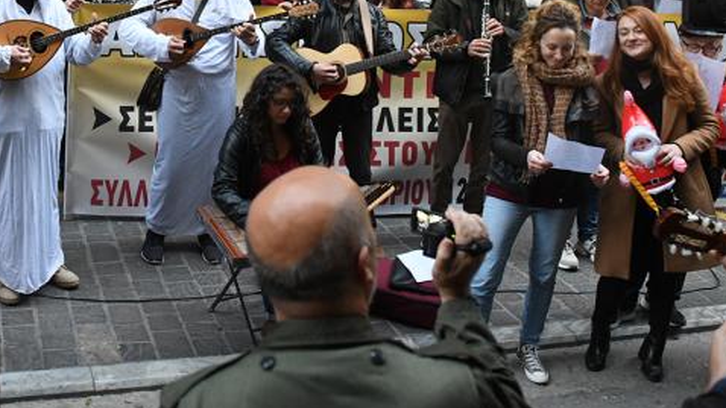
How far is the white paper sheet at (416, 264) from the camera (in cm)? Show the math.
Edges: (397, 259), (434, 259)
True size: about 12.9 cm
Apparent size = 434 - 397 = 37 px
Focal length: about 1130 px
Depth = focal length * true size / apparent size = 1130 * 12.9 / 37 = 394.0 cm
